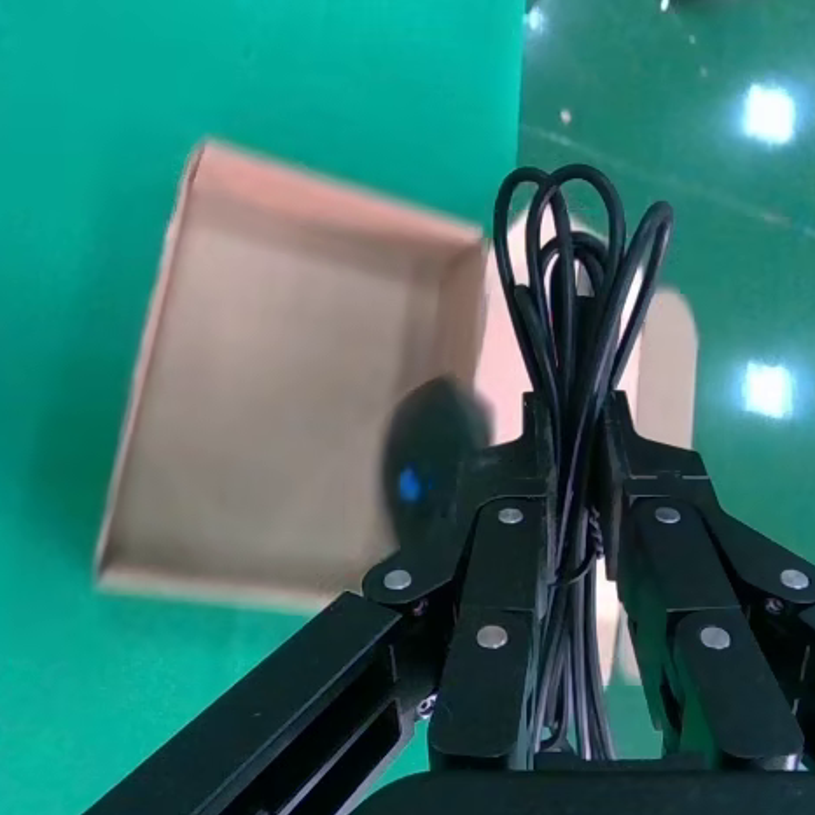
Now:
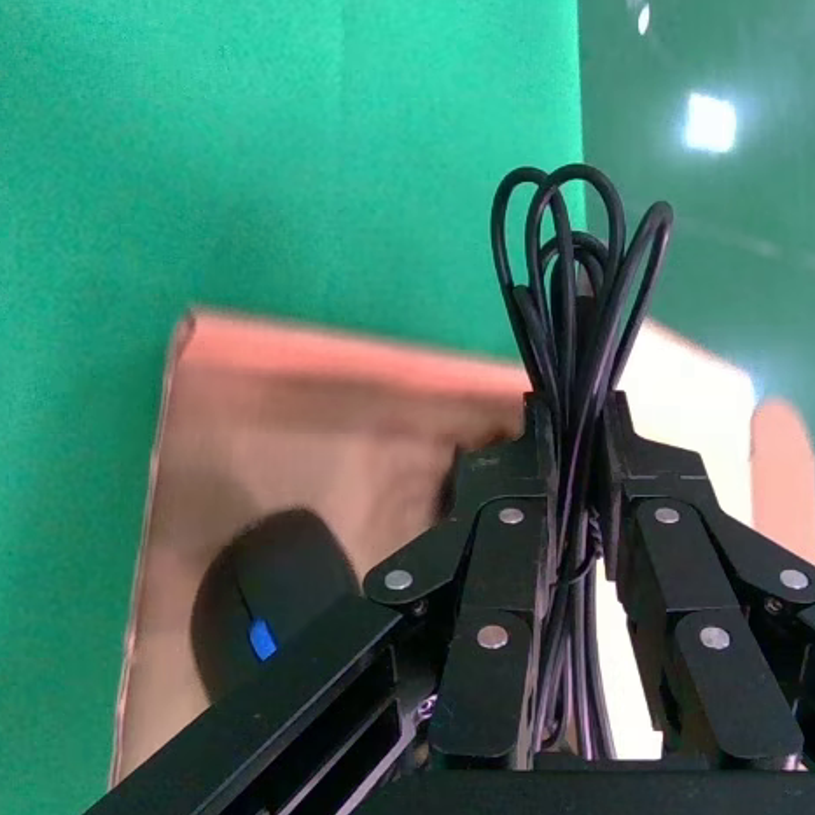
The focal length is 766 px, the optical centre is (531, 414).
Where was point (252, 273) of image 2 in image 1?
[270, 120]
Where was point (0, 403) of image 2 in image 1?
[92, 187]
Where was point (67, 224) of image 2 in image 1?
[141, 73]
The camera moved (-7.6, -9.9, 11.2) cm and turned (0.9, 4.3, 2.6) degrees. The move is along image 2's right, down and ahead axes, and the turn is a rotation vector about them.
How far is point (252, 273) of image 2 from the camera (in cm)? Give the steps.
In image 1: (270, 120)
Lens distortion: small
Without the rotation = (270, 120) rotated by (-0.9, -4.3, -2.6) degrees = (193, 139)
Parallax in y = 139 - 273 = -134 px
Pixels from centre = 139 - 414 = -275 px
Depth = (focal length · move down - pixels from centre · move ahead) / parallax = (766 · (-9.9) - (-275) · 11.2) / (-134) = (-7583.4 - (-3080)) / (-134) = -4503.4 / (-134) = 33.6 cm
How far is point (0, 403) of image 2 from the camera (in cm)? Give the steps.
In image 1: (92, 187)
Lens distortion: small
Without the rotation = (92, 187) rotated by (-0.9, -4.3, -2.6) degrees = (4, 212)
Parallax in y = 212 - 403 = -191 px
Pixels from centre = 212 - 414 = -202 px
Depth = (focal length · move down - pixels from centre · move ahead) / parallax = (766 · (-9.9) - (-202) · 11.2) / (-191) = (-7583.4 - (-2262.4)) / (-191) = -5321 / (-191) = 27.9 cm
